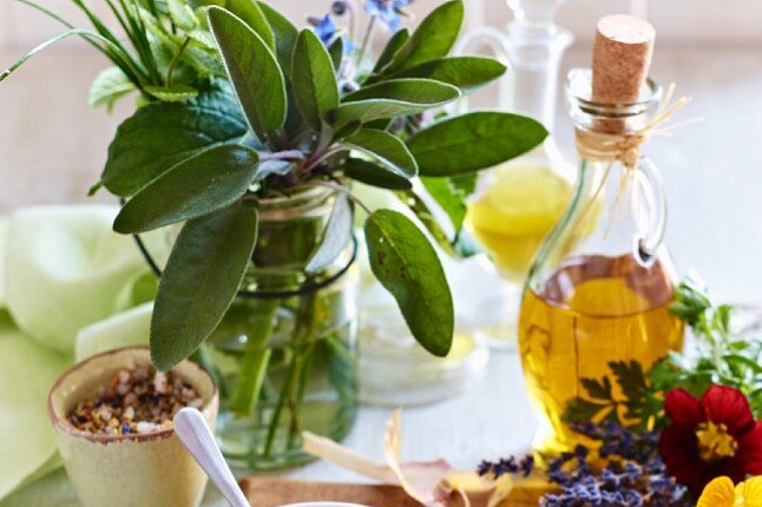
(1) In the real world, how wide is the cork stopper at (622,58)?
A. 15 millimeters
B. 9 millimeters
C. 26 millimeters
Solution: C.
